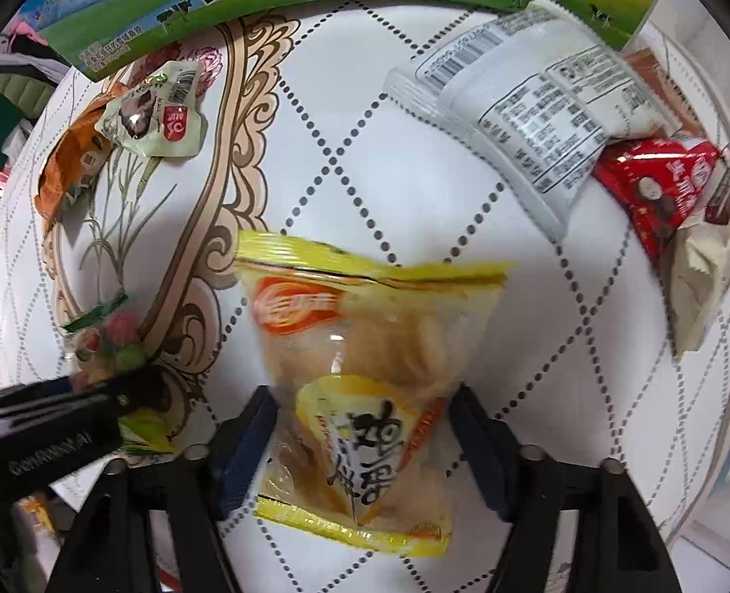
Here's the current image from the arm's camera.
What distance separates the surface at (179,475) from the camera?
(1) 0.05 m
(2) 0.11 m
(3) 0.23 m
=> 1
camera to the surface at (154,497) distance pls
(1) 0.08 m
(2) 0.05 m
=> 2
Let me check the distance from the surface at (583,494) to the surface at (214,457).
(1) 0.09 m
(2) 0.05 m
=> 1
Camera-to-surface at (146,483) range?
(1) 0.03 m
(2) 0.05 m
=> 2
